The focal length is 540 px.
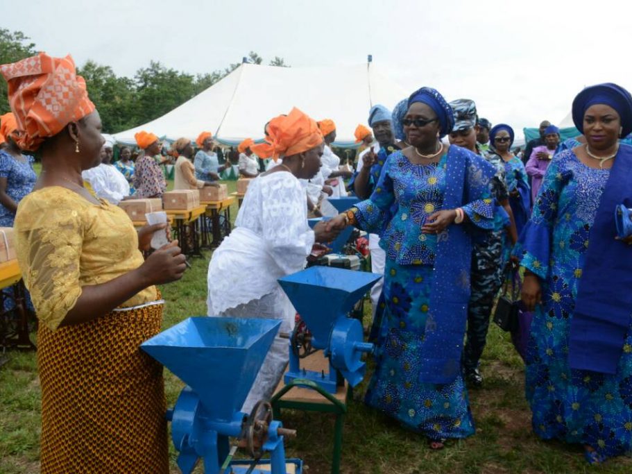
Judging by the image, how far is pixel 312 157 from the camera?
10.4ft

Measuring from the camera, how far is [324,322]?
2.67 metres

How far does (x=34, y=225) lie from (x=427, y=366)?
2.41 metres

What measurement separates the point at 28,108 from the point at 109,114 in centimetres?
5111

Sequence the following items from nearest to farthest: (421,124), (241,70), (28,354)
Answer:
(421,124) < (28,354) < (241,70)

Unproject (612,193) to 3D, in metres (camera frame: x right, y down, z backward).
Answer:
(1.60, -0.23, -2.90)

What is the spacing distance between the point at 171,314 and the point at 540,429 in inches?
162

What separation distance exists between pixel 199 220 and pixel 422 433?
26.3ft

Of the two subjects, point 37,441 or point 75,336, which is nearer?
point 75,336

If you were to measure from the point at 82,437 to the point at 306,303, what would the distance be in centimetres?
118

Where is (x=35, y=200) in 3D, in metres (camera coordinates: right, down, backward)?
(-0.83, -0.11, -1.60)

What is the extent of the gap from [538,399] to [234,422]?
2342 millimetres

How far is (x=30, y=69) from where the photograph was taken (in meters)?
1.64

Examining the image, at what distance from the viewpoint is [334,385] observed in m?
3.00

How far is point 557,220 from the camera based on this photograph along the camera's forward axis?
3.16m

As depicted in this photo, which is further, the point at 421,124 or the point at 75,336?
the point at 421,124

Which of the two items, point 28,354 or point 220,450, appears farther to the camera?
point 28,354

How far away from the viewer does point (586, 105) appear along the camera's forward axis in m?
3.03

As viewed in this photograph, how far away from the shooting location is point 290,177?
9.93ft

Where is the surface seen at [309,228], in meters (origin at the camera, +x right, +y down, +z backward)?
(-0.04, -0.05, -3.23)

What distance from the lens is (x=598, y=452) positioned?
3142 mm

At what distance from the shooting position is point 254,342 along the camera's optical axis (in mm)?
1707

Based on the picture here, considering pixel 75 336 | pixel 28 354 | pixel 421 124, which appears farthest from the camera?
pixel 28 354
